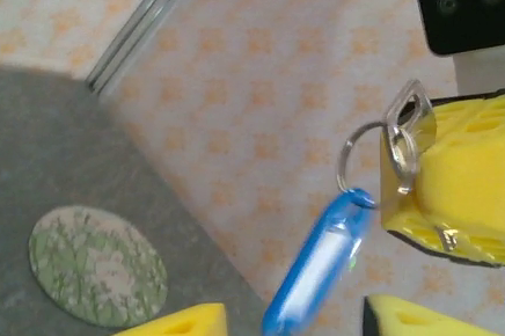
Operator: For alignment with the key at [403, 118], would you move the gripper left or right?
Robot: right
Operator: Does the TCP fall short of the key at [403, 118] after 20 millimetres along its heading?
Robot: yes
